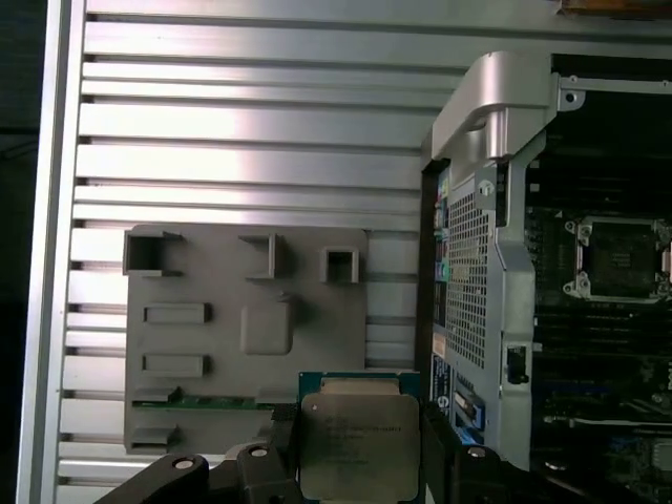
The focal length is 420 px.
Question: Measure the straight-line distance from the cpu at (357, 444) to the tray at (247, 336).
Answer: 11.1 cm.

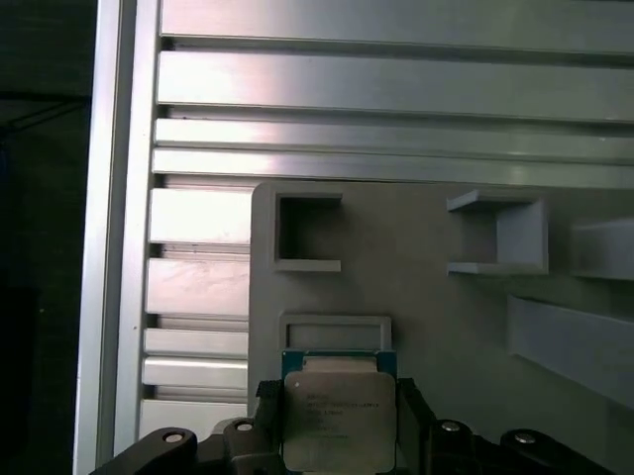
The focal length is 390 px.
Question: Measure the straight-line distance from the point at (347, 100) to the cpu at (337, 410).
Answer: 16.4 cm.

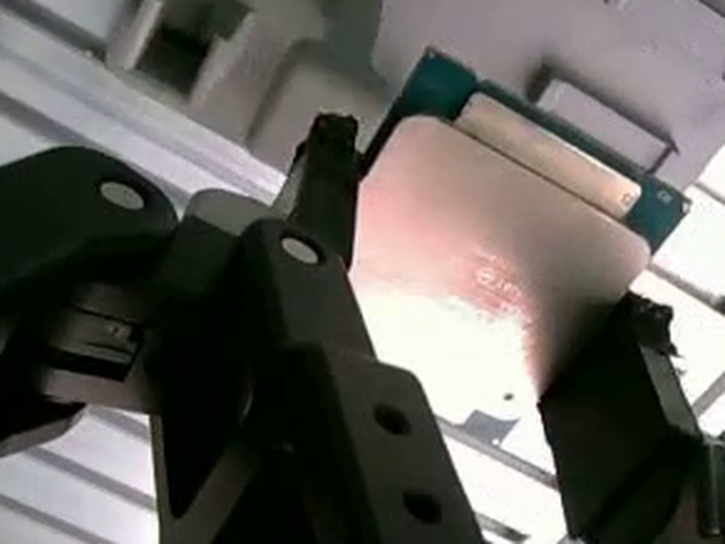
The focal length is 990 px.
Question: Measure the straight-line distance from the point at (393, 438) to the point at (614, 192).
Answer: 7.5 cm.

